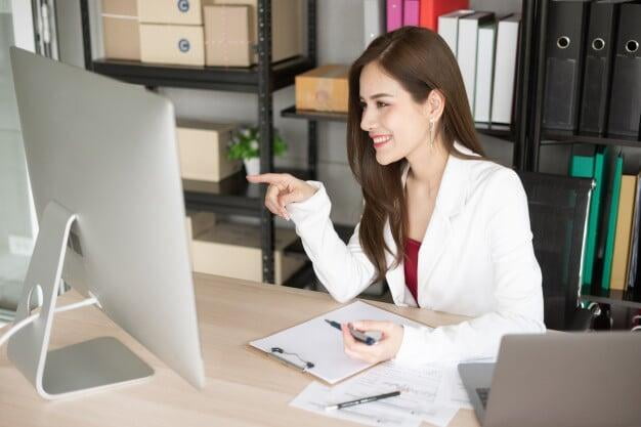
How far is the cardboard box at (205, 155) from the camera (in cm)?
298.6
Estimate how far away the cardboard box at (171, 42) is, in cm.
281.4
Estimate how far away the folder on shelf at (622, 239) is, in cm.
240.4
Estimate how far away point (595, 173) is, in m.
2.409
